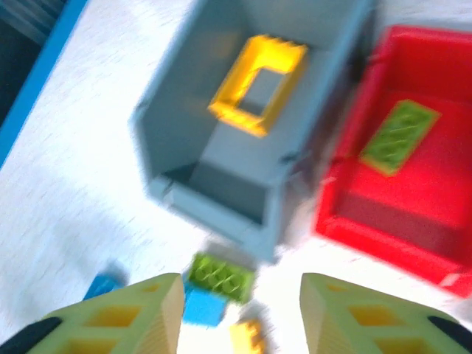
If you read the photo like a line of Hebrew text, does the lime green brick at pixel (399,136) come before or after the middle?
before

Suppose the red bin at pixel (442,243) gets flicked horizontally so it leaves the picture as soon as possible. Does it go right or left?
right

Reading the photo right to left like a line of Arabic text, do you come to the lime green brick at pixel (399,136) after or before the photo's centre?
before

